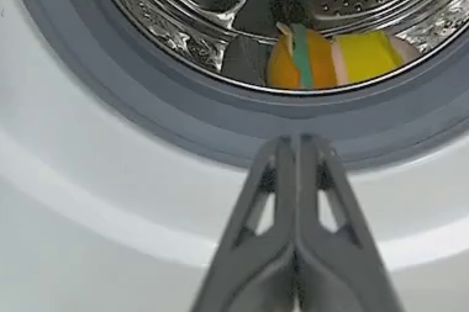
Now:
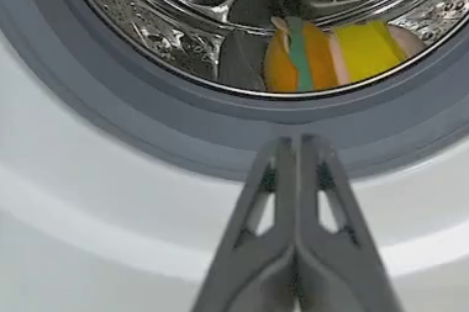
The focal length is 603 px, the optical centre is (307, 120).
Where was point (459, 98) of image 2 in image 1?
[457, 96]
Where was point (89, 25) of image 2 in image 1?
[105, 10]
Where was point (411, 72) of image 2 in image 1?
[409, 75]
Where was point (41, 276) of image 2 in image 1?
[39, 253]
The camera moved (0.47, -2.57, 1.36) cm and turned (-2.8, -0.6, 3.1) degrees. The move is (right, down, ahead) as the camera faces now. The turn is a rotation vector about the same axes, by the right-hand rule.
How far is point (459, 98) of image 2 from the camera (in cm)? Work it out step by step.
Same point in image 1: (457, 96)
Lens distortion: small
With the camera's turn undone = (457, 96) rotated by (2.8, 0.6, -3.1) degrees = (462, 58)
Shift in y = 58 − 98 = -40 px
Pixels from centre = 58 − 120 = -62 px
Depth = (focal length × move down − pixels from centre × move ahead) ÷ shift = (603 × (-2.57) − (-62) × 1.36) ÷ (-40) = (-1549.71 − (-84.32)) ÷ (-40) = -1465.39 ÷ (-40) = 36.6 cm
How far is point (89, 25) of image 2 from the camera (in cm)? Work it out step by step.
Same point in image 1: (105, 10)
Lens distortion: small
With the camera's turn undone = (105, 10) rotated by (2.8, 0.6, -3.1) degrees = (104, -9)
Shift in y = -9 − 25 = -34 px
Pixels from centre = -9 − 120 = -129 px
Depth = (focal length × move down − pixels from centre × move ahead) ÷ shift = (603 × (-2.57) − (-129) × 1.36) ÷ (-34) = (-1549.71 − (-175.44)) ÷ (-34) = -1374.27 ÷ (-34) = 40.4 cm
